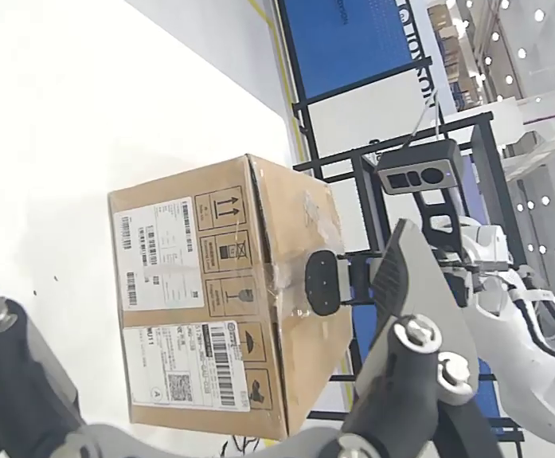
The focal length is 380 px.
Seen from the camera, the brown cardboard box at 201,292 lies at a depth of 0.3 m.
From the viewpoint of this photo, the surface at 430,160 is 0.3 m away.
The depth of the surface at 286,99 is 3.4 m.
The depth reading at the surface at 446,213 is 0.4 m.
